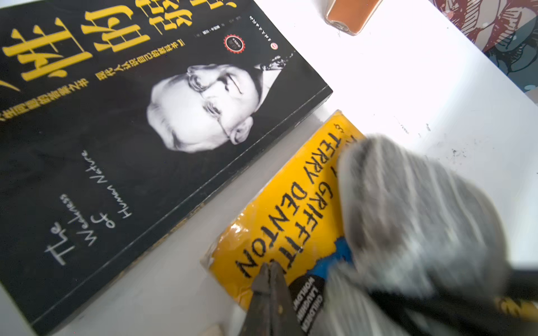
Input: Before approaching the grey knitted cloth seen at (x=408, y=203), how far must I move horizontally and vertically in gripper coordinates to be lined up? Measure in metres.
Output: right by 0.063 m, up by 0.035 m
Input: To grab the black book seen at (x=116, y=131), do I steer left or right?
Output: left
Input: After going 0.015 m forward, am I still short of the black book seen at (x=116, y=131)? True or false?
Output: true
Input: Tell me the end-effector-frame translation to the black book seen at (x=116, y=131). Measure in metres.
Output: left by 0.078 m, up by 0.059 m, forward by 0.032 m
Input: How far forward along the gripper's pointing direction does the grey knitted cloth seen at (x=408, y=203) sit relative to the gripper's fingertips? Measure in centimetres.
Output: roughly 0.6 cm
